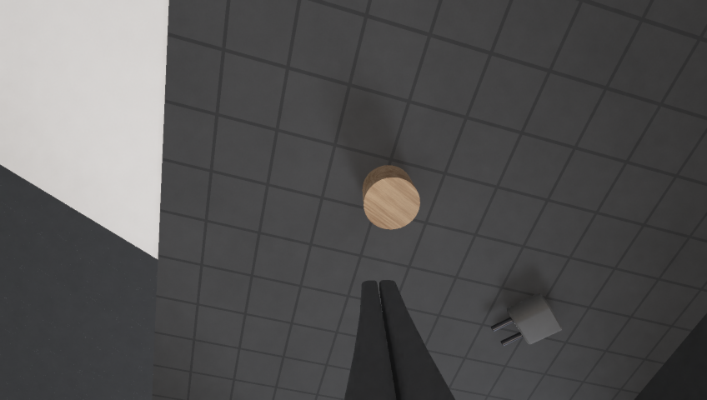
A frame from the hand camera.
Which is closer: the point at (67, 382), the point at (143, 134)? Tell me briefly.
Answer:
Pretty sure it's the point at (143, 134).
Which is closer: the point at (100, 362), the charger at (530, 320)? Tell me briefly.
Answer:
Pretty sure it's the charger at (530, 320).
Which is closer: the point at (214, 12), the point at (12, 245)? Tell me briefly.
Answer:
Pretty sure it's the point at (214, 12).
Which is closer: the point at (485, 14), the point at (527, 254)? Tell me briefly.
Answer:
Pretty sure it's the point at (485, 14).
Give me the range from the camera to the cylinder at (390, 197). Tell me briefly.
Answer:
I'd say 19.7 cm.
